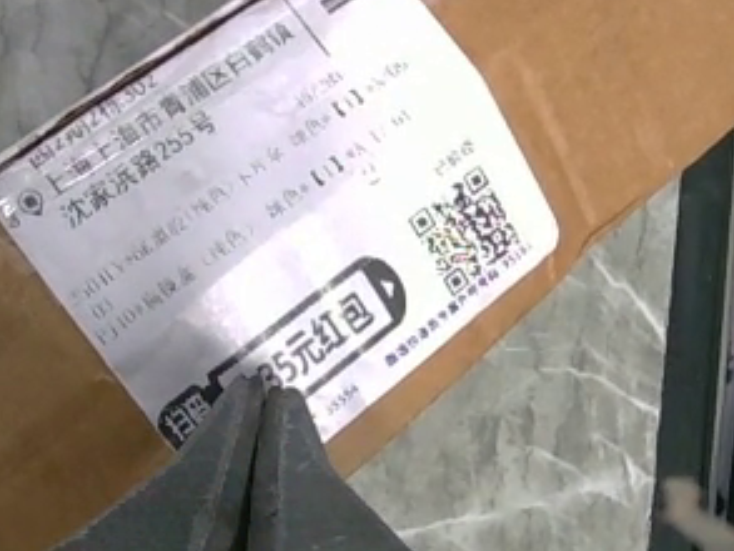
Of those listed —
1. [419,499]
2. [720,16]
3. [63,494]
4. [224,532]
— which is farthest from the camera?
[419,499]

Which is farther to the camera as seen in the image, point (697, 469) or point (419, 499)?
point (697, 469)

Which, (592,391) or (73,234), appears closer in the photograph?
(73,234)

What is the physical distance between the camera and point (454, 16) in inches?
6.48

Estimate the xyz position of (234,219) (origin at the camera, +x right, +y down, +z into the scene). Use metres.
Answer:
(-0.021, -0.009, 0.150)

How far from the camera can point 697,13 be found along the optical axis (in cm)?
18.5

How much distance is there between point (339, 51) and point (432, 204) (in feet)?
0.094

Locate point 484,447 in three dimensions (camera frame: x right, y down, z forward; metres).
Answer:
(0.030, 0.044, 0.252)

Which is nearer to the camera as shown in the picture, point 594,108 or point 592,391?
point 594,108

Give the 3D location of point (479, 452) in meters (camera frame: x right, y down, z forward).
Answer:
(0.028, 0.045, 0.252)

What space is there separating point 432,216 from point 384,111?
0.019 meters

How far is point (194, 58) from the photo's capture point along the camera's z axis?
15.2cm

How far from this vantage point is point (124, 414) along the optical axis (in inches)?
5.63

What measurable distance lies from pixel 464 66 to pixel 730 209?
0.515 ft

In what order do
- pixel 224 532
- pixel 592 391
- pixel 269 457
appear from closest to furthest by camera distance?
pixel 224 532
pixel 269 457
pixel 592 391

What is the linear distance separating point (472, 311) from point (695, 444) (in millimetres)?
146

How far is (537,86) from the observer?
6.69 inches

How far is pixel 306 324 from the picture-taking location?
0.503 feet

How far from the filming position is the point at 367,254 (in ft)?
0.515

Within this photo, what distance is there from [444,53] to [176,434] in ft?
0.246

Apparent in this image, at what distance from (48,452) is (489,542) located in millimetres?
143

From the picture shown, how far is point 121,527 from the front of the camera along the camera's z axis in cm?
8.8

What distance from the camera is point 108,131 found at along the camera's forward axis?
0.147 meters
